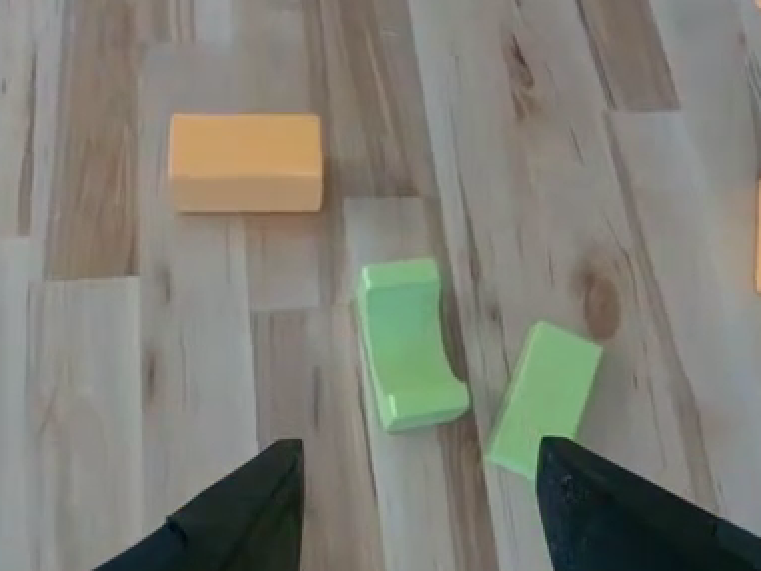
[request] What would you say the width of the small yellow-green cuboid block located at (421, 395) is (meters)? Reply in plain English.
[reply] 0.031 m, roughly.
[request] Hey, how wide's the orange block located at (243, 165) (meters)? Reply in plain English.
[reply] I'd estimate 0.038 m.
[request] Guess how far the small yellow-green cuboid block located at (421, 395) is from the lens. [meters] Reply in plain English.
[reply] Somewhere near 0.238 m.
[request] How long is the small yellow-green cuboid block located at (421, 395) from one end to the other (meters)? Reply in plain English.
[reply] Looks like 0.063 m.
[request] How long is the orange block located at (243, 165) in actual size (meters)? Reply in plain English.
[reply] I'd put the orange block located at (243, 165) at 0.061 m.
